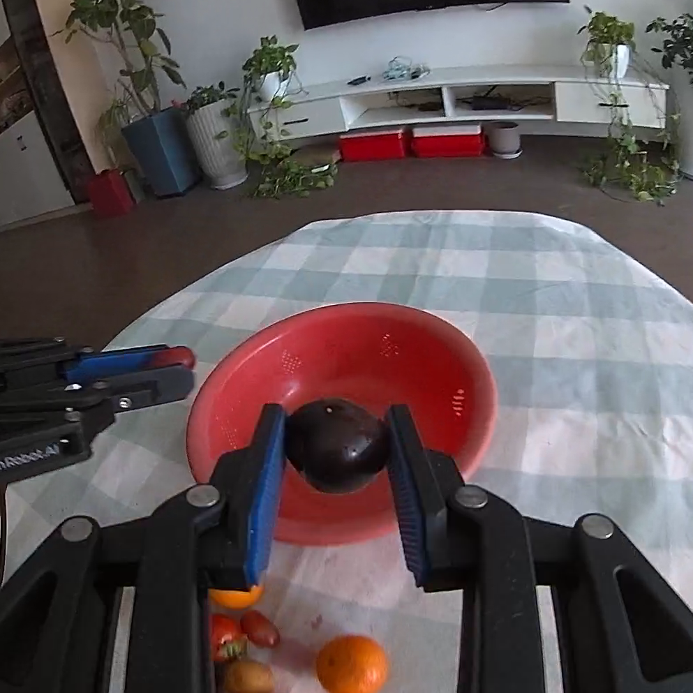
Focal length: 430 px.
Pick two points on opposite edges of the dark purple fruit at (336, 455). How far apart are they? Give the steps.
Physical size ~ 2.6 cm
Endpoints: (336, 398), (336, 493)
Apparent size = 493 - 398 = 95 px
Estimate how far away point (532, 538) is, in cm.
6.9
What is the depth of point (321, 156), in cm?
222.5
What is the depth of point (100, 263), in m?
2.05
